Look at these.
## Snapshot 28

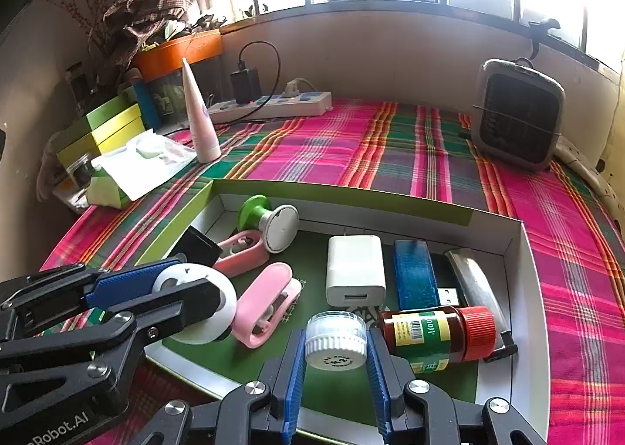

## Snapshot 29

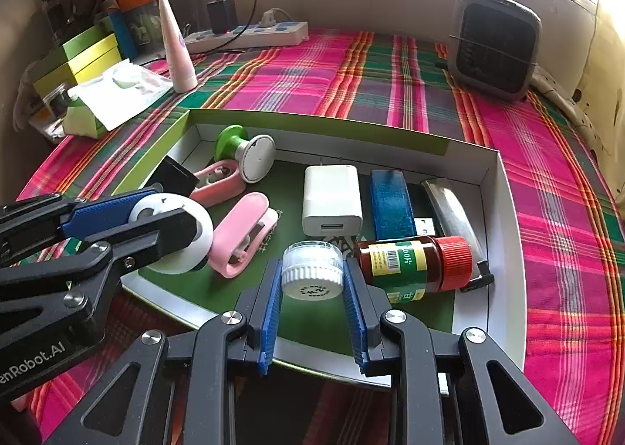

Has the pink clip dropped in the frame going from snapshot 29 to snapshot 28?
yes
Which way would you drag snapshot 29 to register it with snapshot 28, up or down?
down
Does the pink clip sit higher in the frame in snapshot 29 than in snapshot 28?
yes
